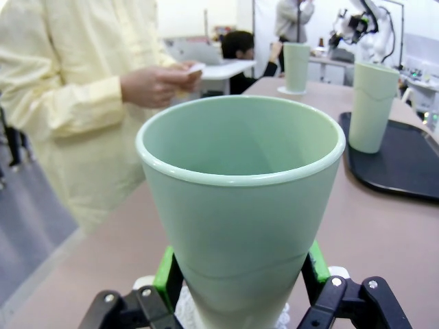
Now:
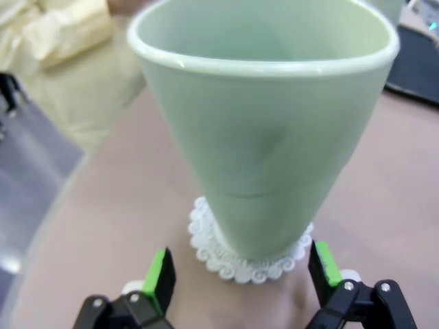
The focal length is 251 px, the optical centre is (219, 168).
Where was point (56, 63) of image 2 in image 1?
[67, 136]
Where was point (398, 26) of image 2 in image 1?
[388, 120]
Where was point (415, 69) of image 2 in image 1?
[403, 163]
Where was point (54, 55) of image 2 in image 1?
[66, 128]
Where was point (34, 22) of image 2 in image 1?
[54, 91]
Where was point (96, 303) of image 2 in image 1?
on the gripper
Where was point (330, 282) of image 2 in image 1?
on the gripper
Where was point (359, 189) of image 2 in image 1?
hidden
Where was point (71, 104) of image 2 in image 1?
[75, 178]
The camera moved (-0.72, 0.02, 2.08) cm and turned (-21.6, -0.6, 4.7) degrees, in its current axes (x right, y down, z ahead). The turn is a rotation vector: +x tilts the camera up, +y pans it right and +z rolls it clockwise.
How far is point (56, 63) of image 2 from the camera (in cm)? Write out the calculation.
Match in image 1: (67, 136)
Lens distortion: too large to triangulate
Depth ≈ 35.8 cm
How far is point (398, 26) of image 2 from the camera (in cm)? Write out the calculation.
Match in image 1: (388, 120)
Lens distortion: too large to triangulate
Depth ≈ 41.8 cm
